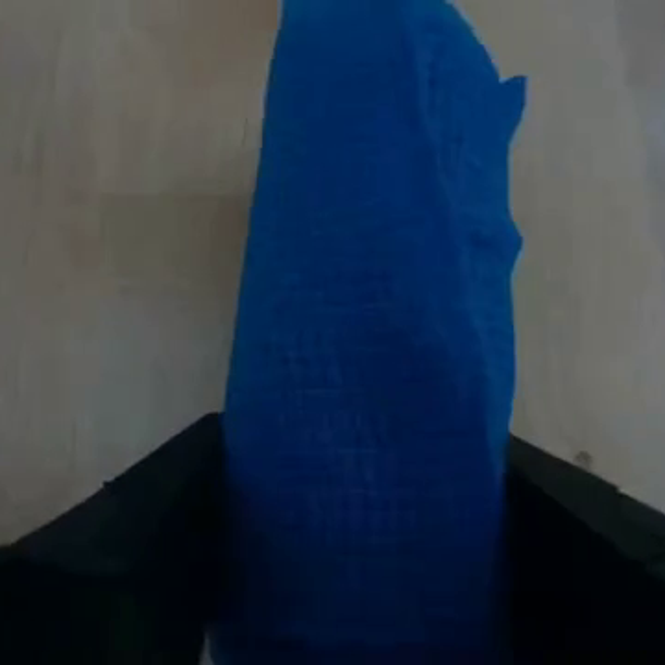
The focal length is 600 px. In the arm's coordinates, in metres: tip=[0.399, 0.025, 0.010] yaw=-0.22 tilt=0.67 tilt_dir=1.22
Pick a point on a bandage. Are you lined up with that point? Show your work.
Bandage: pixel (370, 278)
Where the gripper would land if lowered vertically: (340, 437)
Error right in the image ≈ -0.002 m
Error up in the image ≈ 0.017 m
Image right, in the arm's axes = (cos(yaw), sin(yaw)) = (cos(-0.22), sin(-0.22)) = (0.976, -0.218)
Image up, in the arm's axes = (-sin(yaw), cos(yaw)) = (0.218, 0.976)
Move = error right × image right + error up × image up = -0.002 × (0.976, -0.218) + 0.017 × (0.218, 0.976) = (0.002, 0.017) m
Goal = tip + move = (0.399, 0.025) + (0.002, 0.017) = (0.401, 0.042) m
Distance to move = √(0.002² + 0.017²) = 0.017 m
Lined up (within 0.02 m)? 0.017 < 0.02, so yes
